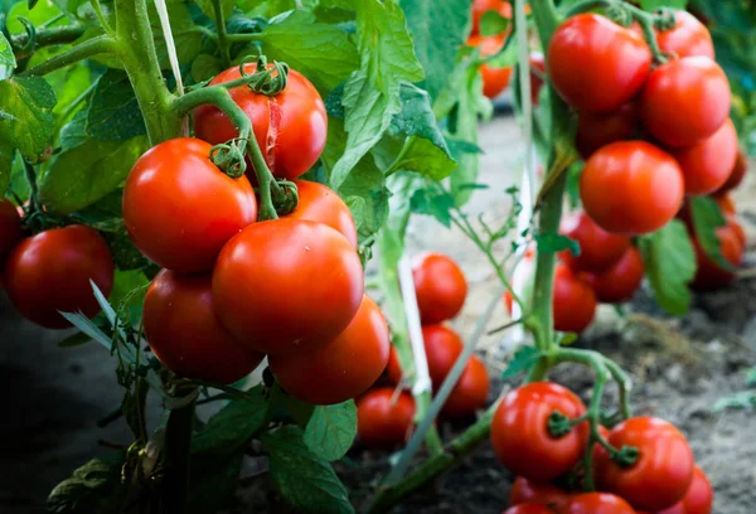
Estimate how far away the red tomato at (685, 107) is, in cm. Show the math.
Edge pixels: (683, 57), (683, 147)
Actual span: about 6.5 cm
Apparent span = 147 - 57 = 90 px
Focal length: about 1820 px
Distance from the camera = focal length * actual span / apparent span = 1820 * 6.5 / 90 = 131.4 cm
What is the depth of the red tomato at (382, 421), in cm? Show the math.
Edge pixels: (385, 387), (385, 448)
Actual span: about 4.9 cm
Apparent span = 448 - 387 = 61 px
Distance from the camera = focal length * actual span / apparent span = 1820 * 4.9 / 61 = 146.2 cm
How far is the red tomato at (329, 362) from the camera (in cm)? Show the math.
Edge pixels: (282, 388), (386, 320)
Actual span: about 7.1 cm
Apparent span = sqrt((386 - 282)^2 + (388 - 320)^2) = 124 px
Distance from the camera = focal length * actual span / apparent span = 1820 * 7.1 / 124 = 104.2 cm
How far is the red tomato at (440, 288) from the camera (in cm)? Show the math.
Edge pixels: (438, 252), (438, 323)
Actual span: about 5.8 cm
Apparent span = 323 - 252 = 71 px
Distance from the camera = focal length * actual span / apparent span = 1820 * 5.8 / 71 = 148.7 cm
